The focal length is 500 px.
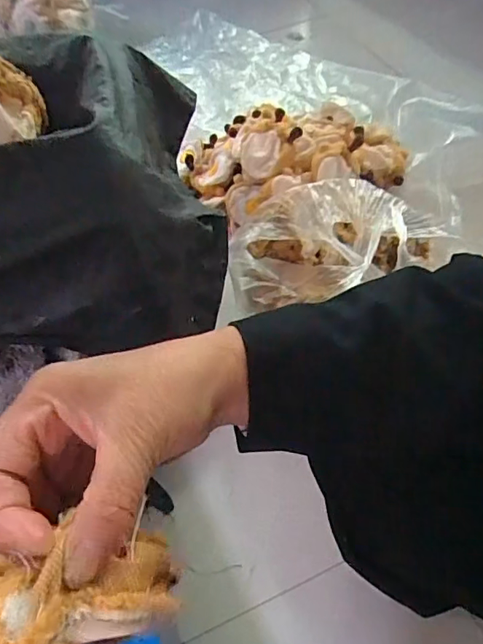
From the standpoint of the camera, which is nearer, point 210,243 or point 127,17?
point 210,243

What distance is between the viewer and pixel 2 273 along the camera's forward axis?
16.46 inches

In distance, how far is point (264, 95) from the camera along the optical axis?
1.193 meters

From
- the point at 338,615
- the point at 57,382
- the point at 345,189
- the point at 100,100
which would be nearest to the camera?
the point at 57,382

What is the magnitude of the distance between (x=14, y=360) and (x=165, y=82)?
36.1 cm

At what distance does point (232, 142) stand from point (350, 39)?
26.36 inches

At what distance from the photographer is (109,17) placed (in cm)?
121.1

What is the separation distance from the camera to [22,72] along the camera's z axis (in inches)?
20.08

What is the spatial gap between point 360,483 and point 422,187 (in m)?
0.723

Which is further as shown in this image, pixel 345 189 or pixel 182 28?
pixel 182 28

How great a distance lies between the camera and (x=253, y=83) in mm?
1209

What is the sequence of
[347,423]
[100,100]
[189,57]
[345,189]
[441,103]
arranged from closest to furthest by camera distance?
[347,423] → [100,100] → [345,189] → [441,103] → [189,57]

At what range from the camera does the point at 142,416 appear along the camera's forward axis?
0.195 meters

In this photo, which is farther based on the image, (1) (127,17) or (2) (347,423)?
(1) (127,17)

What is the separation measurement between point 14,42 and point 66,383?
485 millimetres

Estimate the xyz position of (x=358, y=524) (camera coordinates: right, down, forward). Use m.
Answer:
(0.085, 0.150, 0.361)

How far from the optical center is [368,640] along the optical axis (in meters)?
0.568

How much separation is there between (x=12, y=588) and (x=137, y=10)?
1374mm

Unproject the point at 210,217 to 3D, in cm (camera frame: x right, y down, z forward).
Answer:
(-3.4, -10.6, 53.8)

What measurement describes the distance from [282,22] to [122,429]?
1.403 m

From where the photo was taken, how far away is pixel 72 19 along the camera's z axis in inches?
42.66

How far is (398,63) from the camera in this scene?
1.410 m

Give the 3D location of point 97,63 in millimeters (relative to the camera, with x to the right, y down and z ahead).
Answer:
(-141, -246, 505)
